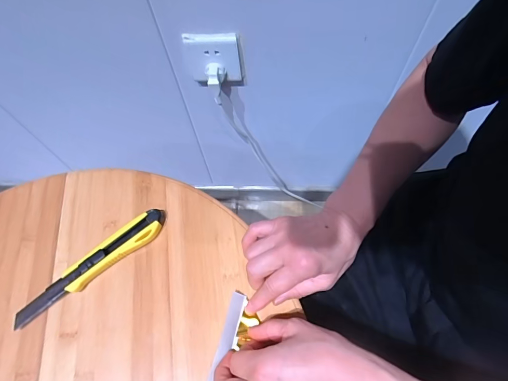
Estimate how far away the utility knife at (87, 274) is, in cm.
38.1
